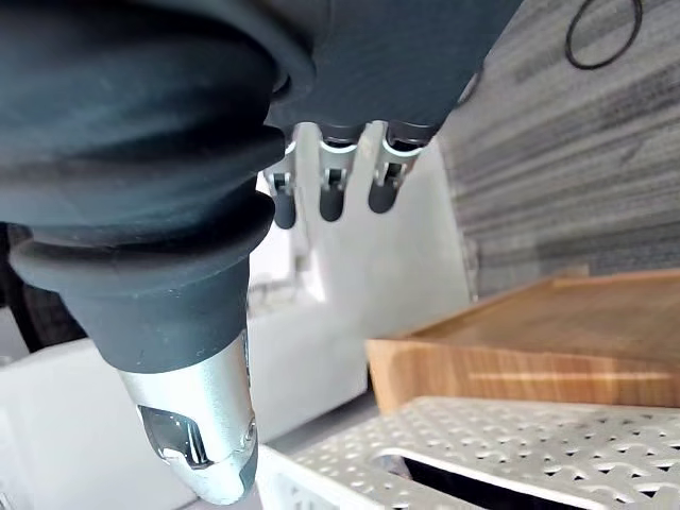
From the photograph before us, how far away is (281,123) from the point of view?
10.2cm

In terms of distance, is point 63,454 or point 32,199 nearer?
point 32,199

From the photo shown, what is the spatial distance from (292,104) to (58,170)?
67 millimetres

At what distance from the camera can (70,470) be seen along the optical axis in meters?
0.295

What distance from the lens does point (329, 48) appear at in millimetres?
69

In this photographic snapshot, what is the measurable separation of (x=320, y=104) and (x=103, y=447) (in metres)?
0.377

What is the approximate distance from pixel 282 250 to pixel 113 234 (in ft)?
1.371

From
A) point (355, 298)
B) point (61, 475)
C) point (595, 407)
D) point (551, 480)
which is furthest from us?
point (355, 298)

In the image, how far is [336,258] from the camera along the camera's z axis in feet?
1.556

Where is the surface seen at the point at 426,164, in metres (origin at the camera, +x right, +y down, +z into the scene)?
(0.190, -0.205, 0.636)

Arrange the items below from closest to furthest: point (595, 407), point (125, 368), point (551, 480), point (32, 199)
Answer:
point (32, 199)
point (125, 368)
point (551, 480)
point (595, 407)

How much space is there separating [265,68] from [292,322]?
0.398 metres

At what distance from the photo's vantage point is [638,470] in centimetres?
13.5

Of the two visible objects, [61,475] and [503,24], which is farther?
[61,475]

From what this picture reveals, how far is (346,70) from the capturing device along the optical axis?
0.080 meters

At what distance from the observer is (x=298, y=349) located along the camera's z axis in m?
0.429

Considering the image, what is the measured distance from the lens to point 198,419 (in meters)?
0.068

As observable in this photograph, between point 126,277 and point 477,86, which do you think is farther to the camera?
point 477,86

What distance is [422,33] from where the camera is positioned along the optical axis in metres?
0.069

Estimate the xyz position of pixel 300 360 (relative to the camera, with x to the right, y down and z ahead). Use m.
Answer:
(-0.040, 0.124, 0.429)

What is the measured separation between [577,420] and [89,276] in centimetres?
24.1

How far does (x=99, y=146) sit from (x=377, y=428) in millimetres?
215

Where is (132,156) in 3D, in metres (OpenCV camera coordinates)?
(-0.025, -0.014, 0.041)
